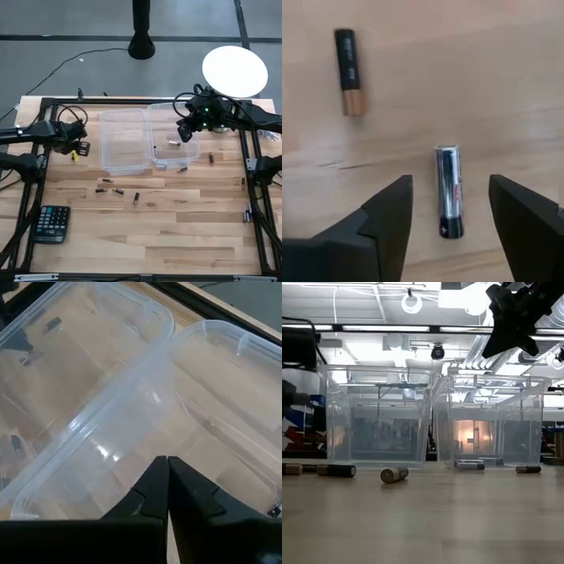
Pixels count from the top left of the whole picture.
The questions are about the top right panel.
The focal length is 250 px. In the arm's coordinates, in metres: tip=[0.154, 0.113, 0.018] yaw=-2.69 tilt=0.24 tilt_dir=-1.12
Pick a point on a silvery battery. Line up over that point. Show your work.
Silvery battery: pixel (447, 192)
Spot straight below the gripper: (451, 175)
Gap right in the picture: about -0.002 m
Gap up in the picture: about -0.009 m
Picture right, in the arm's axes = (cos(yaw), sin(yaw)) = (cos(-2.69), sin(-2.69)) = (-0.900, -0.436)
Picture up, in the arm's axes = (-sin(yaw), cos(yaw)) = (0.436, -0.900)
Move = gap right * picture right + gap up * picture up = -0.002 * (-0.900, -0.436) + (-0.009) * (0.436, -0.900) = (-0.002, 0.009) m
Goal = tip + move = (0.154, 0.113) + (-0.002, 0.009) = (0.152, 0.122) m
Distance to move = sqrt((-0.002)^2 + 0.009^2) = 0.009 m
Lined up before the move (within 0.02 m)? 0.009 < 0.02, so yes
